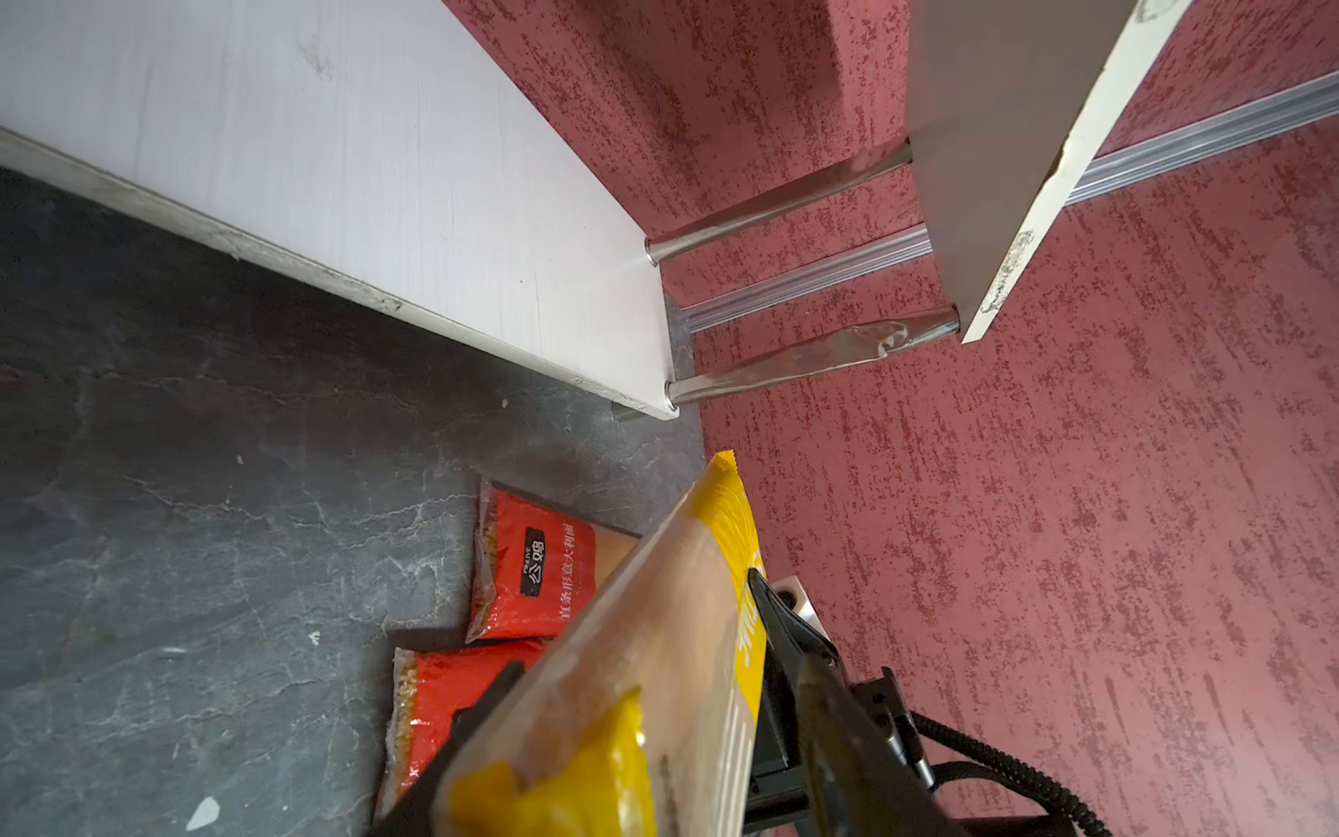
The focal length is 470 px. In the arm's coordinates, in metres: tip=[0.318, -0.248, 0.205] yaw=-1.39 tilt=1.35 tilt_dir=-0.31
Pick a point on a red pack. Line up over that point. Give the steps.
Red pack: pixel (532, 545)
Going straight down, the gripper lands at: (148, 717)
Gap right in the picture ≈ 0.146 m
Gap up in the picture ≈ 0.096 m
Picture right, in the arm's axes = (cos(yaw), sin(yaw)) = (cos(-1.39), sin(-1.39)) = (0.180, -0.984)
Picture up, in the arm's axes = (-sin(yaw), cos(yaw)) = (0.984, 0.180)
Move = gap right * picture right + gap up * picture up = 0.146 * (0.180, -0.984) + 0.096 * (0.984, 0.180) = (0.121, -0.126) m
Goal = tip + move = (0.318, -0.248) + (0.121, -0.126) = (0.439, -0.374) m
Length of the move = sqrt(0.121^2 + (-0.126)^2) = 0.175 m
Lined up to begin with (within 0.02 m)? 0.175 >= 0.02, so no
